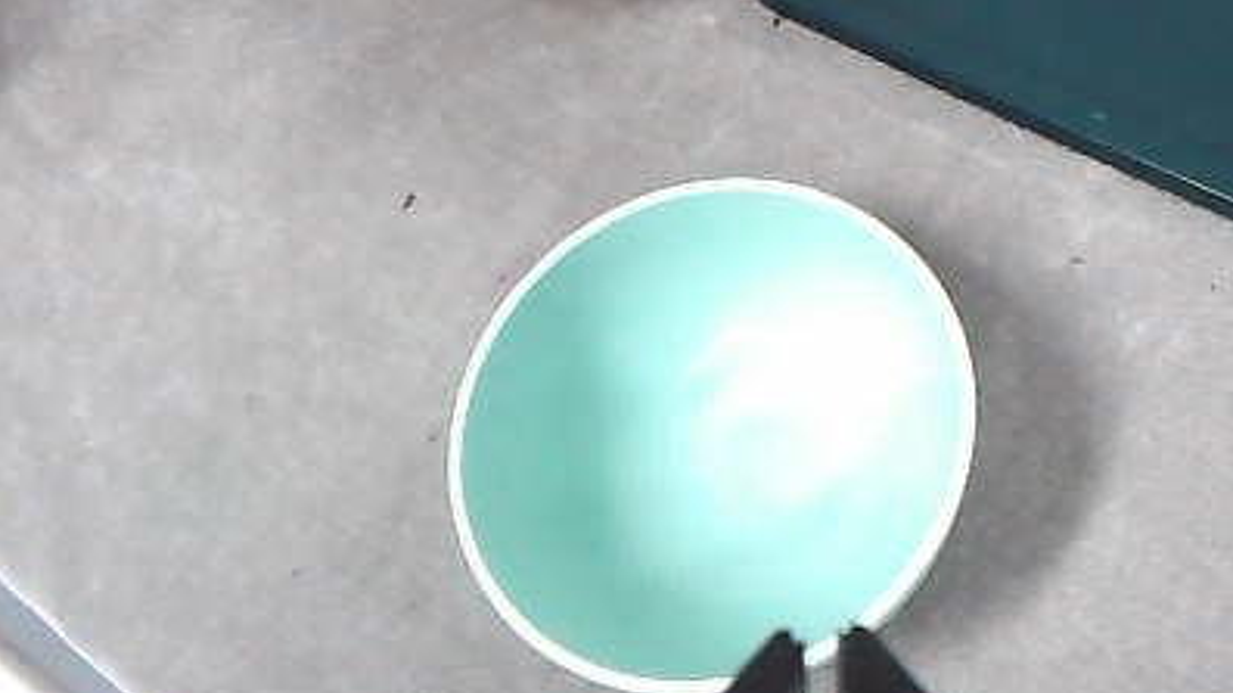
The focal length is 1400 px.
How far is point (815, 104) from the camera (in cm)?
40.1
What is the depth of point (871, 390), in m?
0.355
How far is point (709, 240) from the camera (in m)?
0.342
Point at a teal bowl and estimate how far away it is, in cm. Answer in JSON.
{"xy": [715, 421], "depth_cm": 36.9}
